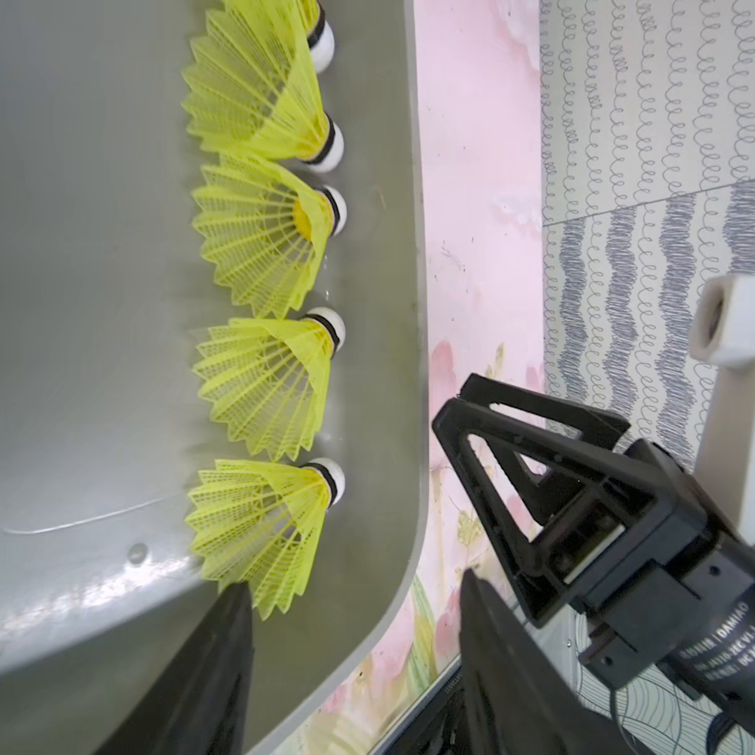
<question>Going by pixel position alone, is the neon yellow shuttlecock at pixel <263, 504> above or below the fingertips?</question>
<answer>above</answer>
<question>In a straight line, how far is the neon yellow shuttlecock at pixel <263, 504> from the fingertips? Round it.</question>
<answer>5 in</answer>
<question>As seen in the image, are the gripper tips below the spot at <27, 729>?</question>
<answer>no</answer>
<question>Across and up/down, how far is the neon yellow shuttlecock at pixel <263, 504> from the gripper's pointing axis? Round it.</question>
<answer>left 2 in; down 3 in</answer>
